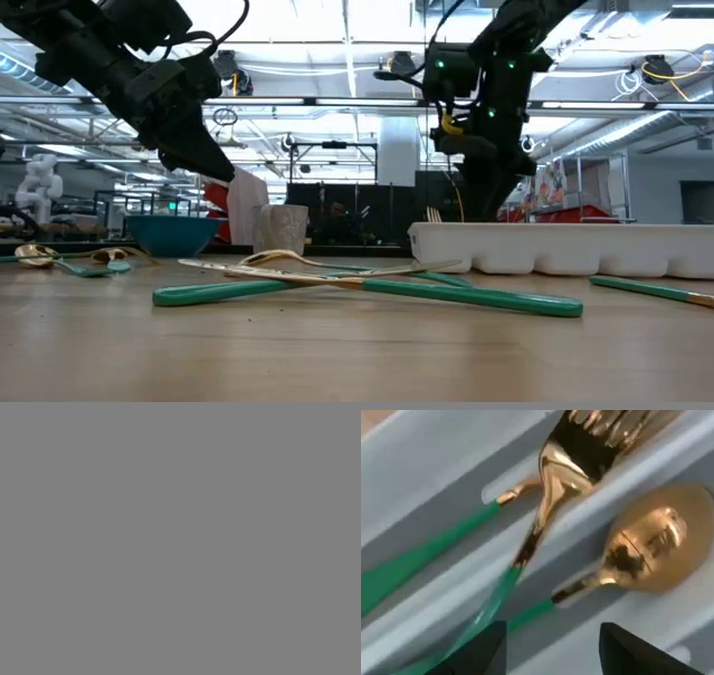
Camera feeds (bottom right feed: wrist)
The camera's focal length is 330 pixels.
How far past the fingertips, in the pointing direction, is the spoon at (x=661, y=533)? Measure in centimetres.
around 5.0 centimeters
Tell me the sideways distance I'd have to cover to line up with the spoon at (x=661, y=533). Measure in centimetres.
5.1 centimeters right
